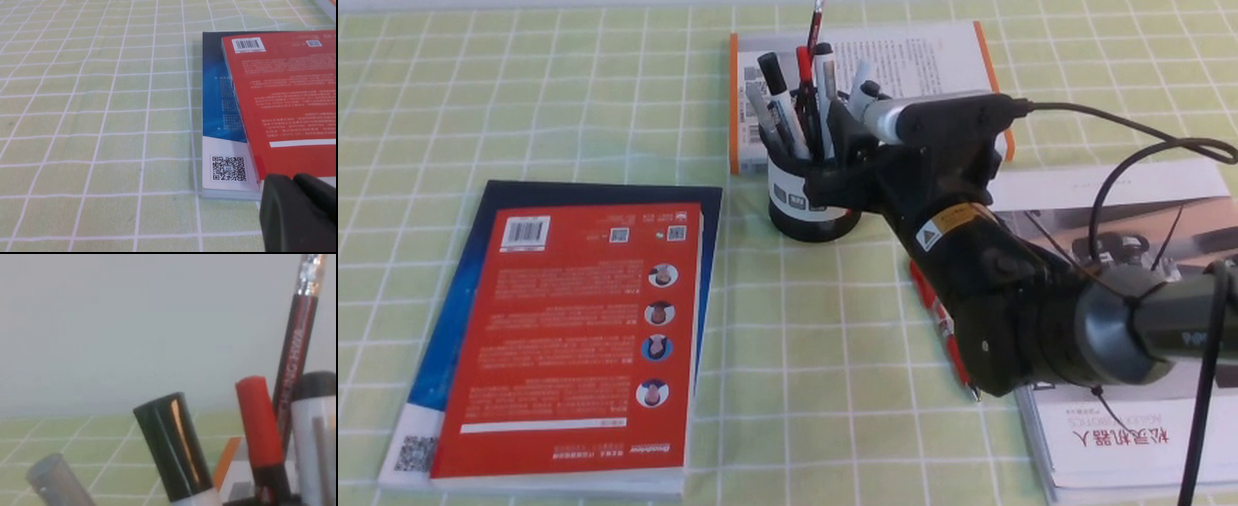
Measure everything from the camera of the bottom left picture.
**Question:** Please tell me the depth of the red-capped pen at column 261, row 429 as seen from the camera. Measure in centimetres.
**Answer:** 18.5 cm

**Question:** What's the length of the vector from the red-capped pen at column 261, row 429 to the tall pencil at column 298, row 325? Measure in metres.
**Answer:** 0.034 m

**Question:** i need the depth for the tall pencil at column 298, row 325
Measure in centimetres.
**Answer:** 19.3 cm

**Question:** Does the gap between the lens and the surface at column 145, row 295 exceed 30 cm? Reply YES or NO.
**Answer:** YES

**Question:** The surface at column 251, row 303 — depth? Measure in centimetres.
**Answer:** 47.6 cm

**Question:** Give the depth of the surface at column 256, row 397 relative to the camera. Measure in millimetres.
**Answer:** 185 mm

